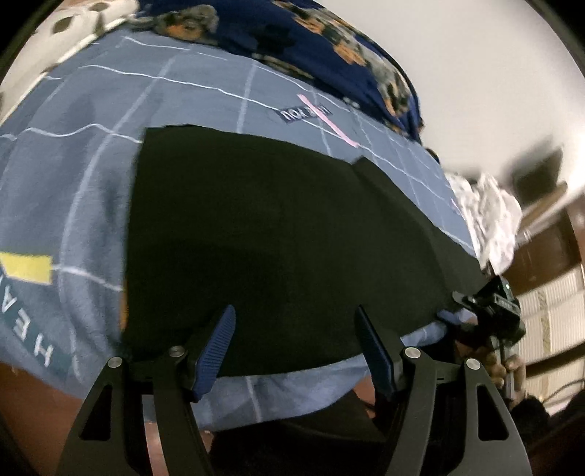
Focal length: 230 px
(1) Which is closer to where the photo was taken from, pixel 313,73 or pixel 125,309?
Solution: pixel 125,309
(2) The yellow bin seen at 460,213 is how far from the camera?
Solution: I'd need a view that shows the yellow bin, and this one doesn't.
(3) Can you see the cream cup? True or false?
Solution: false
